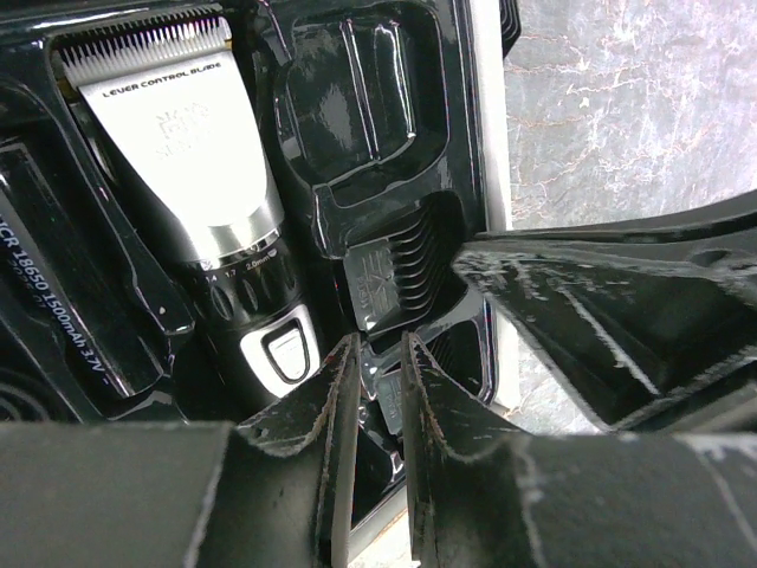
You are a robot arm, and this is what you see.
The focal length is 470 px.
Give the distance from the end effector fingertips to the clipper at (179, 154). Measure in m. Around 0.079 m, I'd say.
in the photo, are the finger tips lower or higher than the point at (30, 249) The finger tips are lower in the photo.
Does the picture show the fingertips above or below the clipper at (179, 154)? In the picture, the fingertips are below the clipper at (179, 154).
